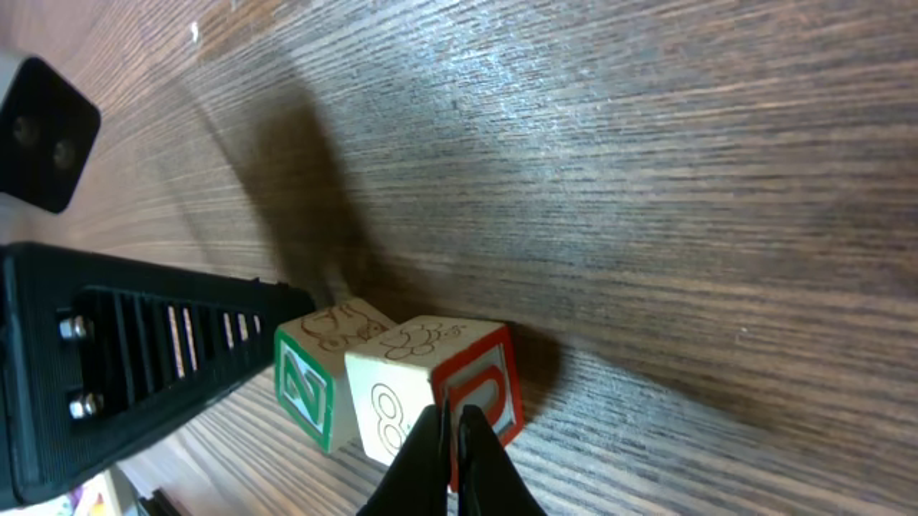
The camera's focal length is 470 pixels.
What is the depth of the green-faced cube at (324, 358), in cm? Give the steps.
Actual size ≈ 3.8 cm
Endpoints: (302, 427), (343, 303)
Size in pixels = √((343 − 302)² + (427 − 303)²) = 131 px
Distance from the camera = focal length × actual size / size in pixels = 470 × 3.8 / 131 = 13.6 cm
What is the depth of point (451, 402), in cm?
9.7
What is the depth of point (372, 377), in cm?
10.5
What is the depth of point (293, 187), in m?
0.17
